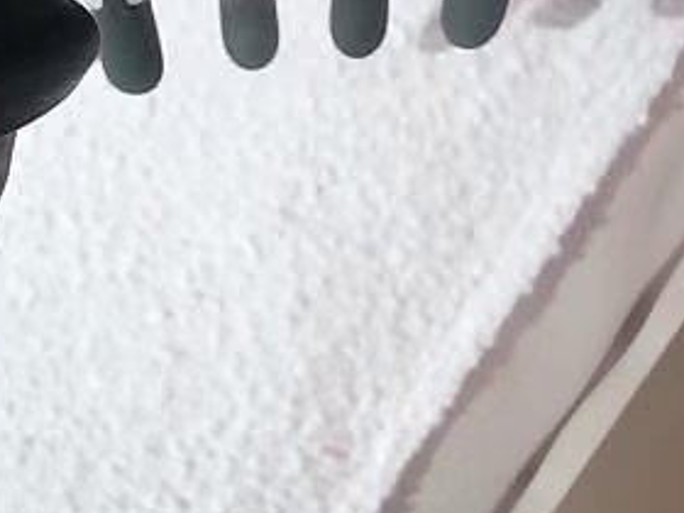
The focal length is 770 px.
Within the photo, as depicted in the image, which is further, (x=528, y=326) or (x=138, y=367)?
(x=528, y=326)

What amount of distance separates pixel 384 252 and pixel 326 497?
0.078 m

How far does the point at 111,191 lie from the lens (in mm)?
225

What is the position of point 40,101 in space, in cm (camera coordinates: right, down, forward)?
(-2.5, -1.3, 6.1)

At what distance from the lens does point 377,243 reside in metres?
0.239

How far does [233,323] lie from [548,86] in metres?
0.124

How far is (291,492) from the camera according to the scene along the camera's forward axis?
0.241 metres

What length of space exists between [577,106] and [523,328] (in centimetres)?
7.9

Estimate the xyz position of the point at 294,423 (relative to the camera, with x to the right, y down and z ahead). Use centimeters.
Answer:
(-1.5, 5.0, 23.8)

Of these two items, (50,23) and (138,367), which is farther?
(138,367)

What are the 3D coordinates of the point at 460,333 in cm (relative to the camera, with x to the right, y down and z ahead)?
(3.7, 2.4, 25.4)

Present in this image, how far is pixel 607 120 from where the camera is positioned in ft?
0.836

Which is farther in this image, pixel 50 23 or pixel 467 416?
pixel 467 416

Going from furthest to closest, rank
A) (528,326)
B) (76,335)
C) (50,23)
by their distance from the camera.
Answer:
(528,326) > (76,335) > (50,23)

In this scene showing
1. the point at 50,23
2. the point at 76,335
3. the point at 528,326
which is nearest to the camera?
the point at 50,23

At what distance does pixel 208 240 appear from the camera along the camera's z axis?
0.229 metres

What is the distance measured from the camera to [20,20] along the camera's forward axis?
57mm

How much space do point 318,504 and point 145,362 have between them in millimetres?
70

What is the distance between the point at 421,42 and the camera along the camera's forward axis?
238mm

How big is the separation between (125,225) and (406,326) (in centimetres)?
9.2

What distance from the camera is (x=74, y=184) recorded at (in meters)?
0.224

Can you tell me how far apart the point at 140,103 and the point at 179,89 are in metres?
0.013

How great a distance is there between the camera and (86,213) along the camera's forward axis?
22.4 cm
